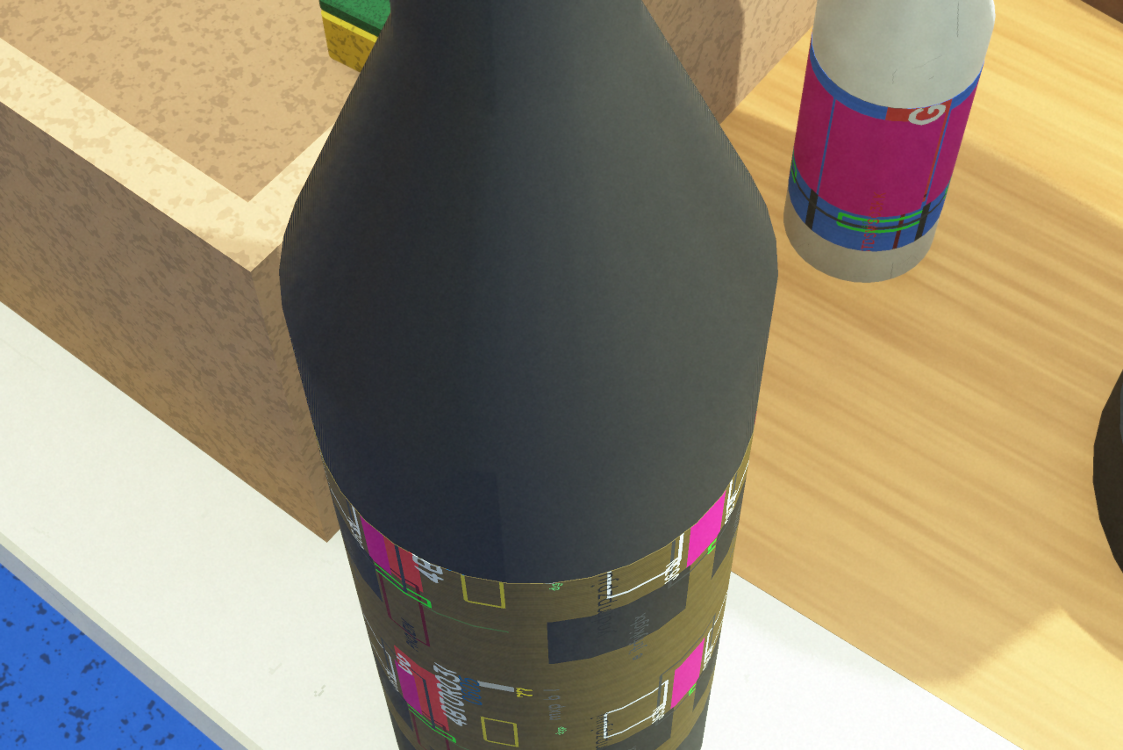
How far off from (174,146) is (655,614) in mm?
272

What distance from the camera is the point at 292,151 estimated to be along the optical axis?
1.676ft

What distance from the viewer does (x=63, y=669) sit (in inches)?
50.06

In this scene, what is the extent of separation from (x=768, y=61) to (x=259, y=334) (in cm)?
21.8

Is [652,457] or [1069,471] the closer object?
[652,457]

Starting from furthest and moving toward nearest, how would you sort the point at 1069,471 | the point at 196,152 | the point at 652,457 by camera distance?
the point at 196,152 → the point at 1069,471 → the point at 652,457

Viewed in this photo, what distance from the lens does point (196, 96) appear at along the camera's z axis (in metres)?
0.523

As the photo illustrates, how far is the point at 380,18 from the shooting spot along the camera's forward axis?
501 millimetres

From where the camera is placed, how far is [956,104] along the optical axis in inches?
16.92

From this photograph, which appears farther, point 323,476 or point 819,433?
point 819,433

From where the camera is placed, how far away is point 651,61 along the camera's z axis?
223 mm

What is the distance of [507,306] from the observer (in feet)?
0.751

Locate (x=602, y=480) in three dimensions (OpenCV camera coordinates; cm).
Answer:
(0.6, 1.5, 25.0)

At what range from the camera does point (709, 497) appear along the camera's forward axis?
27.8cm

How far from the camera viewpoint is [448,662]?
31.2 cm

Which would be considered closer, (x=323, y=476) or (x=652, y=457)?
(x=652, y=457)

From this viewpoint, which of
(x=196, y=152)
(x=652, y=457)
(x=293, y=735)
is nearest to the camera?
(x=652, y=457)

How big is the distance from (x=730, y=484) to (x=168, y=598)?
0.667 ft

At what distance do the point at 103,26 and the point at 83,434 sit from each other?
0.144m

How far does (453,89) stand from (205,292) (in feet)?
0.561

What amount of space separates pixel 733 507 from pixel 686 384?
58mm

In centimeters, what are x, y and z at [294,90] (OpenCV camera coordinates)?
(-8.0, -8.6, 52.3)

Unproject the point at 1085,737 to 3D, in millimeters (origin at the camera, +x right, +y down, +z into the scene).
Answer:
(126, 87, 416)
